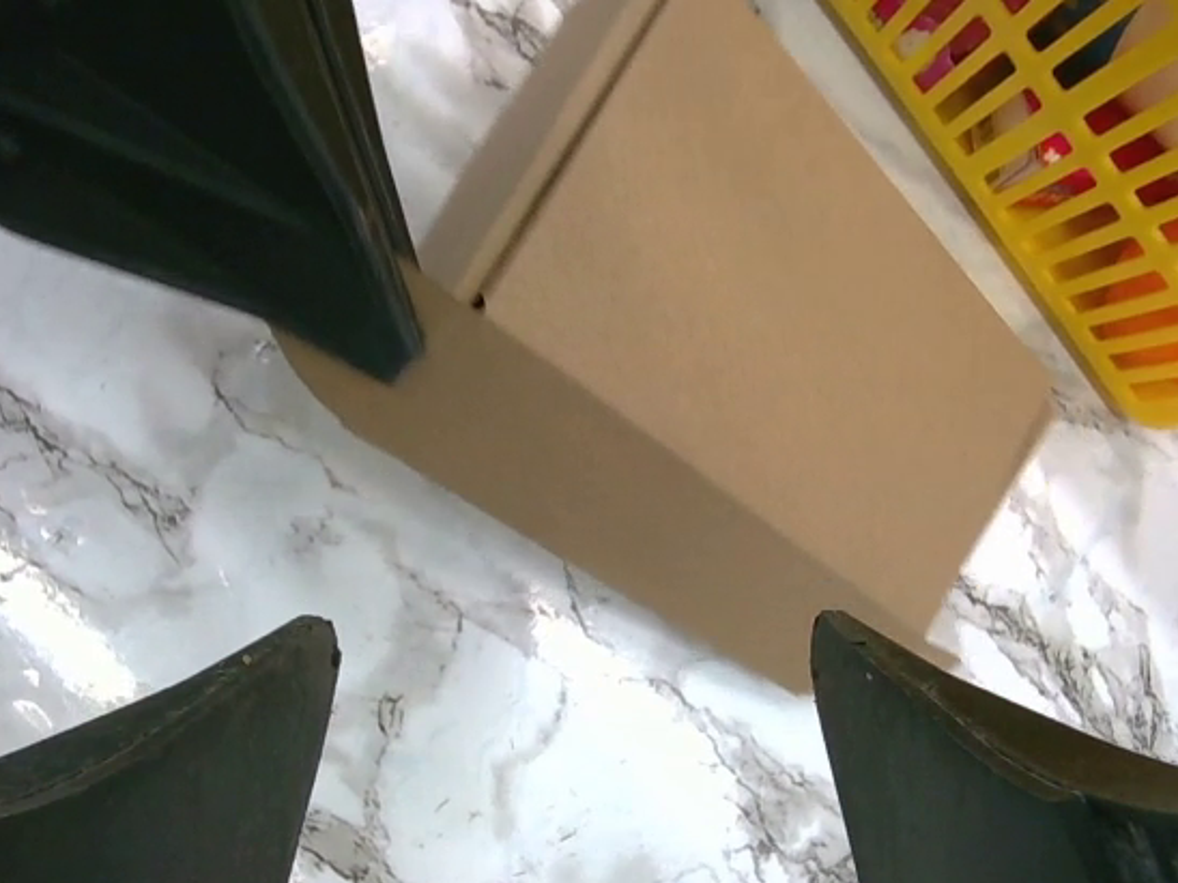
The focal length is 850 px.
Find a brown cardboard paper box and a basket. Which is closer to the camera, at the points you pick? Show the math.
Brown cardboard paper box: at (734, 387), depth ≈ 20.3 cm
Basket: at (1110, 134), depth ≈ 26.5 cm
Depths: 20.3 < 26.5
Closer: brown cardboard paper box
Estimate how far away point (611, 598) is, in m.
0.289
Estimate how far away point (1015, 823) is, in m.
0.075
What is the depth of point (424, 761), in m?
0.267
